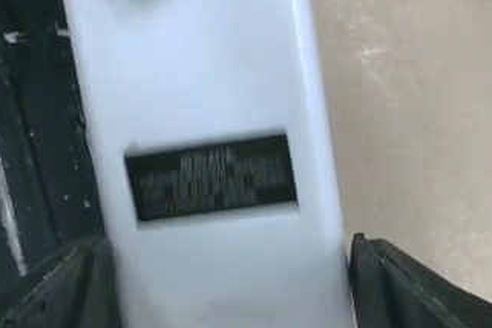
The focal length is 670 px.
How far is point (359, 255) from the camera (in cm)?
13.4
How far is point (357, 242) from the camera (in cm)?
14.2
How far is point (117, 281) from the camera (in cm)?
15.3
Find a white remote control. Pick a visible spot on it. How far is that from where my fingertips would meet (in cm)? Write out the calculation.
Where the fingertips would meet: at (230, 236), depth ≈ 14.8 cm
White remote control: at (192, 39), depth ≈ 14.0 cm
Forward = object depth − fingertip depth = 14.0 − 14.8 = -0.8 cm
Right of the fingertips ≈ -0.8 cm
Down from the fingertips ≈ -4.3 cm
Straight-line distance = √(forward² + right² + down²) = √((-0.8)² + (-0.8)² + (-4.3)²) = 4.4 cm
